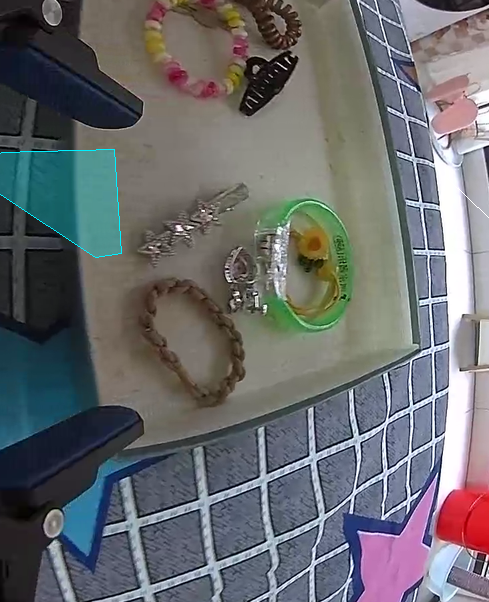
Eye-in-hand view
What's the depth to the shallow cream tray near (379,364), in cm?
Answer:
24.0 cm
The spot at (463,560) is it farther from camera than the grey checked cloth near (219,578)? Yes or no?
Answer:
Yes
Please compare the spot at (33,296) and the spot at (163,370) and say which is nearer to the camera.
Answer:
The spot at (33,296)
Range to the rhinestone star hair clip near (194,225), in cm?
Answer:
18.5 cm
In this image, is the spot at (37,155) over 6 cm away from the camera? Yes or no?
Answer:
Yes
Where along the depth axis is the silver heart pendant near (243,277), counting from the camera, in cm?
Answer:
20.1 cm
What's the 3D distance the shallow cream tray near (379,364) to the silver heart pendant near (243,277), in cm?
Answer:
10.5 cm
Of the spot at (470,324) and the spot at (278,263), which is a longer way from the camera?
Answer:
The spot at (470,324)
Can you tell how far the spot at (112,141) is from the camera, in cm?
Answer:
16.8 cm
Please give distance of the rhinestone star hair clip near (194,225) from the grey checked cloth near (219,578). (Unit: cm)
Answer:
19.1 cm
